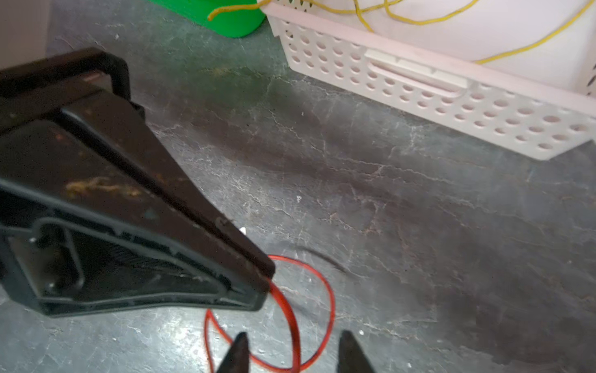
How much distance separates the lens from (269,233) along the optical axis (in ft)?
0.798

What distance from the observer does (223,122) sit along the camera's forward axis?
28.2 cm

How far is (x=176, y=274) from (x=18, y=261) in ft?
0.143

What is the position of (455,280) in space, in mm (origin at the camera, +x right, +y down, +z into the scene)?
(120, 68, 212)

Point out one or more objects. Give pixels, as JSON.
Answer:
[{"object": "red cable", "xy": [295, 336]}]

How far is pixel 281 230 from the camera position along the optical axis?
24.2 centimetres

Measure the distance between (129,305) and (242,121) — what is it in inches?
8.31

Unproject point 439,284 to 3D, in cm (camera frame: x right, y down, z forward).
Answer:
(10.9, 7.1, 21.3)

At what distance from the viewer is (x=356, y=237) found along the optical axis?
231mm

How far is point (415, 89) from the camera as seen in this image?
0.215 metres

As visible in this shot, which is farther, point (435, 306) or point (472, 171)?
point (472, 171)

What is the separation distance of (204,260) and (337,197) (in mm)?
175

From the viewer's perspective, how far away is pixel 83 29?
35.3 cm

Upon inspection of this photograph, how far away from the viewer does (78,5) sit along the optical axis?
1.204 ft

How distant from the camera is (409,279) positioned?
0.217 metres

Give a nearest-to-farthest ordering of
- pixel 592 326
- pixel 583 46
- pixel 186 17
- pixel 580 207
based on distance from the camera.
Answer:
pixel 592 326 < pixel 580 207 < pixel 583 46 < pixel 186 17

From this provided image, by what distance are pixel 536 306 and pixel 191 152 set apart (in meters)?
0.313

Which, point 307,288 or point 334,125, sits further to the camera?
point 334,125
